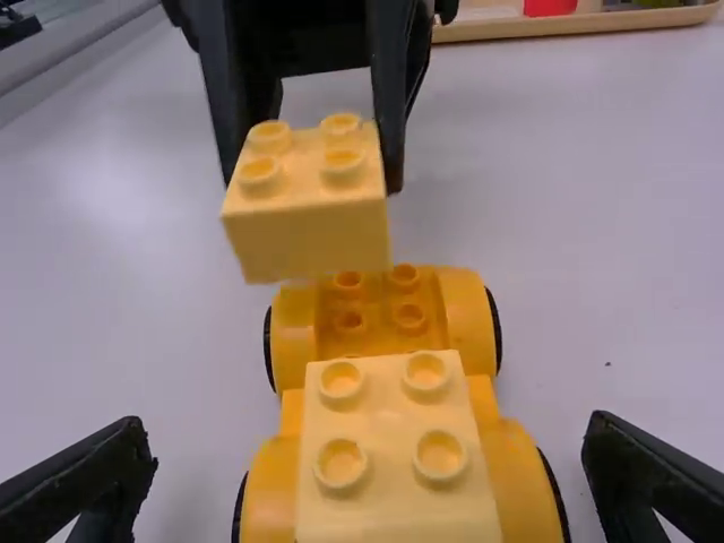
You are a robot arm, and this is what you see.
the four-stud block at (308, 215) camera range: 8.6 cm
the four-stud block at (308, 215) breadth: 3.2 cm
